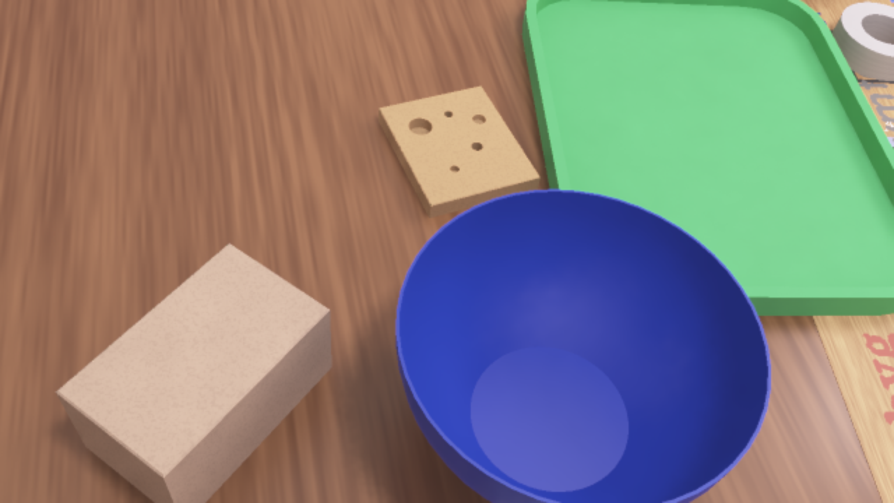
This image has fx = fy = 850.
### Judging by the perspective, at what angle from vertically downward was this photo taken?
approx. 39 degrees

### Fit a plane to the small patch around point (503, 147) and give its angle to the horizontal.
approx. 0 degrees

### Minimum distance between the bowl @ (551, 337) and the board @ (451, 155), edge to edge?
approx. 7.2cm

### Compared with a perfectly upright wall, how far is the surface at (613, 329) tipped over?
approx. 39 degrees

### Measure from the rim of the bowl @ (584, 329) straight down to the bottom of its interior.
approx. 6.9cm

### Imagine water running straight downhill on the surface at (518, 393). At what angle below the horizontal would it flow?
approx. 0 degrees

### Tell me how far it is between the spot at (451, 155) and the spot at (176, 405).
approx. 21.0cm

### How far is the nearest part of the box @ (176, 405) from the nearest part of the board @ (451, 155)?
approx. 10.1cm

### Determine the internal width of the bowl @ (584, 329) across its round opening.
approx. 13.9cm

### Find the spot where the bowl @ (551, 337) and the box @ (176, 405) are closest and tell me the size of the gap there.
approx. 3.3cm

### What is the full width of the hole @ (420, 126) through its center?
approx. 1.3cm

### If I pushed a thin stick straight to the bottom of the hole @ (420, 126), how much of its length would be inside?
approx. 0.7cm

